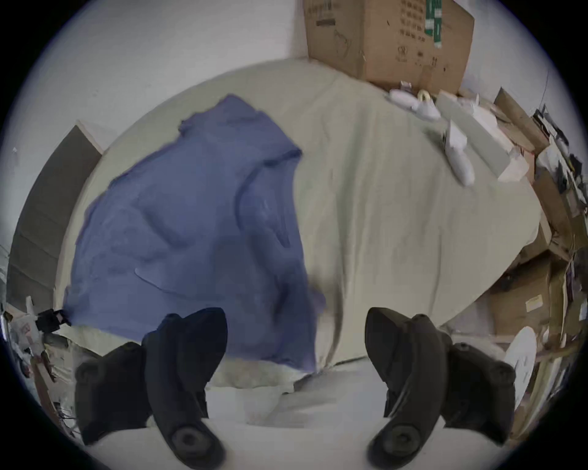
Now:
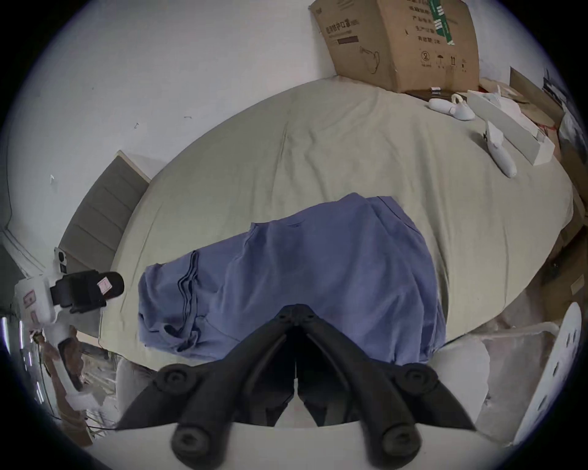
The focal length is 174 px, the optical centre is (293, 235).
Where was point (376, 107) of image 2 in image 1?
[328, 90]
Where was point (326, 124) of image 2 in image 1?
[267, 103]
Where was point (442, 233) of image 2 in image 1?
[353, 234]
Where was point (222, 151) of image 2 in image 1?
[166, 125]
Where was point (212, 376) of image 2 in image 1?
on the gripper
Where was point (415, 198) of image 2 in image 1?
[331, 190]
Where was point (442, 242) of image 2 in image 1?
[350, 245]
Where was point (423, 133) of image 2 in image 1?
[368, 122]
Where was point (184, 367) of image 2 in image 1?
on the gripper
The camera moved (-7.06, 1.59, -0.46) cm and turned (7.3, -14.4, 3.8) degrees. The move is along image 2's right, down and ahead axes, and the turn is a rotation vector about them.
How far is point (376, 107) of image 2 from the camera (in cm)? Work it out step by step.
Match in image 1: (328, 90)
Lens distortion: too large to triangulate
Depth ≈ 34.2 cm
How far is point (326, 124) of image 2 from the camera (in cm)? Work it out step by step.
Match in image 1: (267, 103)
Lens distortion: too large to triangulate
Depth ≈ 35.7 cm
